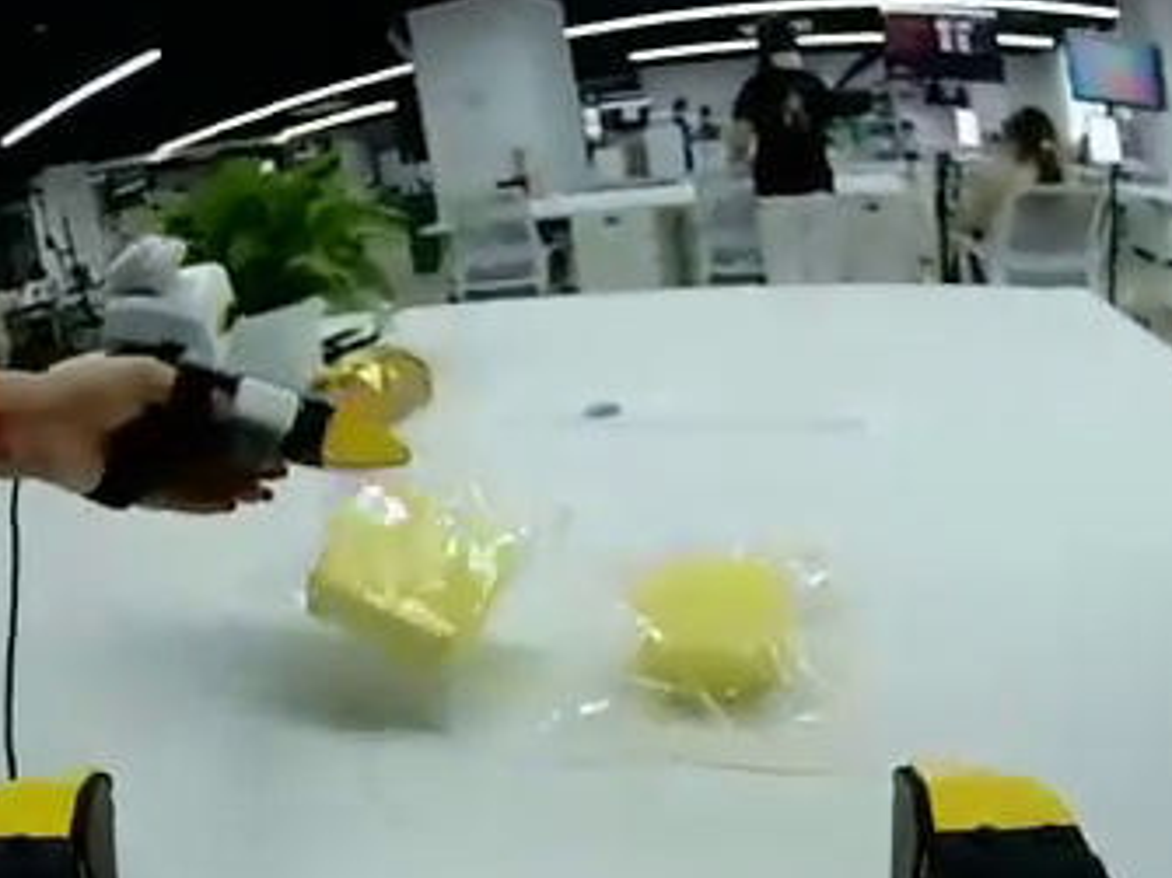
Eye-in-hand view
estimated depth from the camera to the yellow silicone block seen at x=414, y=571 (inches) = 14
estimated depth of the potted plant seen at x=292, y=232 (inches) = 33
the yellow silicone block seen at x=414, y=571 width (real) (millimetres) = 91
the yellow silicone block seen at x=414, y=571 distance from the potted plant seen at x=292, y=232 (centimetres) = 62
